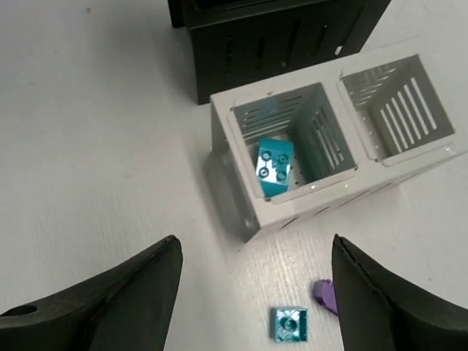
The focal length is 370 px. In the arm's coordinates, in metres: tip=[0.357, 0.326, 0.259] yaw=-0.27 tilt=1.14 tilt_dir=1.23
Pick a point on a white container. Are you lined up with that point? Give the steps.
White container: at (338, 122)
Where the gripper would land, going straight down: (225, 276)
Error right in the picture ≈ 0.075 m
Error up in the picture ≈ 0.111 m
Picture right, in the arm's axes = (cos(yaw), sin(yaw)) = (cos(-0.27), sin(-0.27)) = (0.964, -0.267)
Picture up, in the arm's axes = (-sin(yaw), cos(yaw)) = (0.267, 0.964)
Move = error right × picture right + error up × picture up = 0.075 × (0.964, -0.267) + 0.111 × (0.267, 0.964) = (0.102, 0.087) m
Target = tip + move = (0.357, 0.326) + (0.102, 0.087) = (0.459, 0.413) m
Distance to move = √(0.102² + 0.087²) = 0.134 m
Lined up (within 0.02 m)? 0.134 ≥ 0.02, so no
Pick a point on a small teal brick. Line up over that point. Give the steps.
Small teal brick: at (289, 321)
Where the gripper would land, going straight down: (225, 276)
Error right in the picture ≈ 0.064 m
Error up in the picture ≈ -0.044 m
Picture right, in the arm's axes = (cos(yaw), sin(yaw)) = (cos(-0.27), sin(-0.27)) = (0.964, -0.267)
Picture up, in the arm's axes = (-sin(yaw), cos(yaw)) = (0.267, 0.964)
Move = error right × picture right + error up × picture up = 0.064 × (0.964, -0.267) + (-0.044) × (0.267, 0.964) = (0.050, -0.060) m
Target = tip + move = (0.357, 0.326) + (0.050, -0.060) = (0.407, 0.266) m
Distance to move = √(0.050² + (-0.060)²) = 0.078 m
Lined up already (within 0.02 m)? 0.078 ≥ 0.02, so no
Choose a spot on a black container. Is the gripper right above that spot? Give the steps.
Black container: at (259, 24)
Where the gripper would land, going straight down: (225, 276)
Error right in the picture ≈ 0.014 m
Error up in the picture ≈ 0.200 m
Picture right, in the arm's axes = (cos(yaw), sin(yaw)) = (cos(-0.27), sin(-0.27)) = (0.964, -0.267)
Picture up, in the arm's axes = (-sin(yaw), cos(yaw)) = (0.267, 0.964)
Move = error right × picture right + error up × picture up = 0.014 × (0.964, -0.267) + 0.200 × (0.267, 0.964) = (0.067, 0.189) m
Target = tip + move = (0.357, 0.326) + (0.067, 0.189) = (0.424, 0.515) m
Distance to move = √(0.067² + 0.189²) = 0.201 m
Lined up (within 0.02 m)? 0.201 ≥ 0.02, so no
